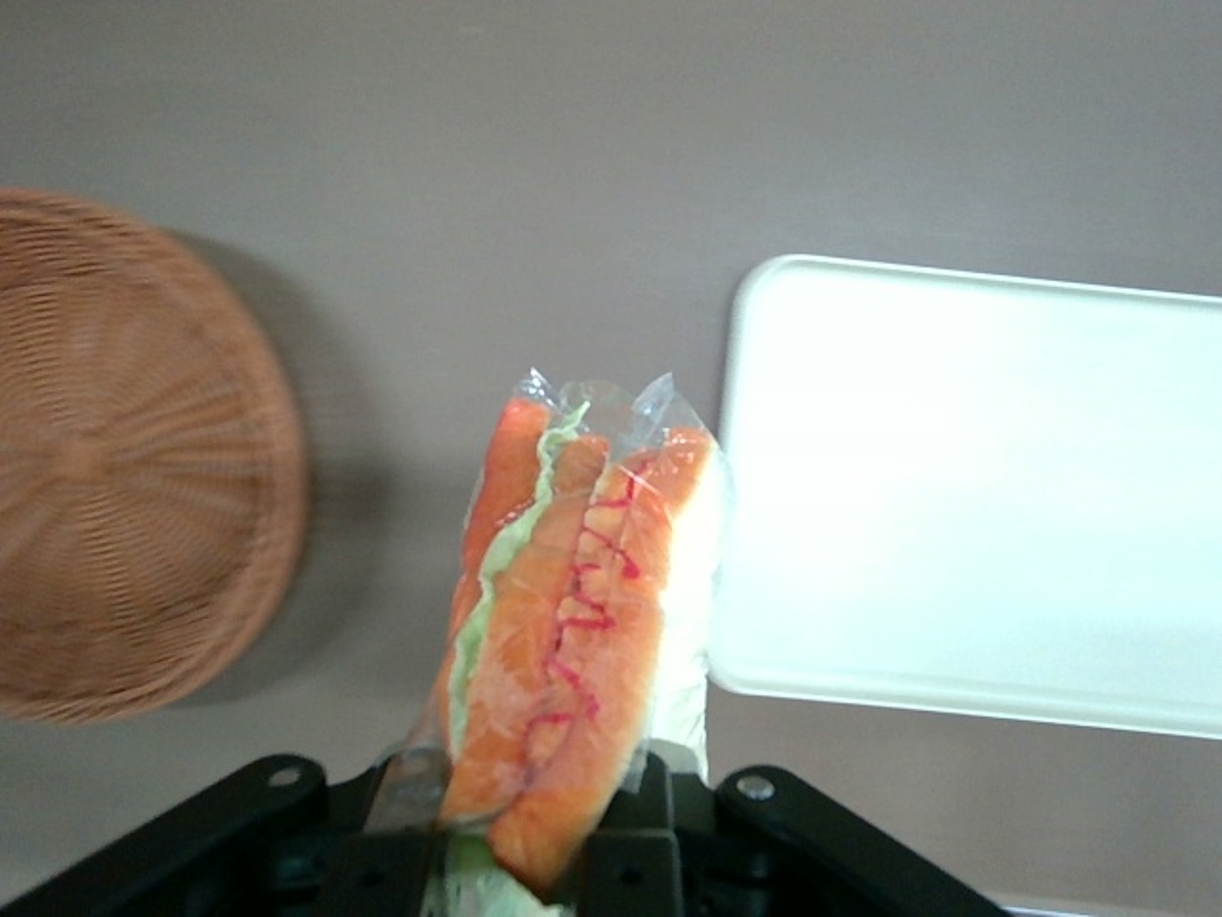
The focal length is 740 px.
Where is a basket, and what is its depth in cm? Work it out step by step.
Location: (115, 459)
Edge pixels: (153, 228), (153, 707)
Span in the image = 707 - 228 = 479 px
Real span: about 26.5 cm
Distance = focal length * real span / span in the image = 740 * 26.5 / 479 = 40.9 cm
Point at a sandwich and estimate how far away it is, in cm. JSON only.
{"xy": [573, 631], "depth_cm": 12.2}
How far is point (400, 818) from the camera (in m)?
0.10
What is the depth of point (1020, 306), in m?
0.43
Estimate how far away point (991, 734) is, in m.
0.47
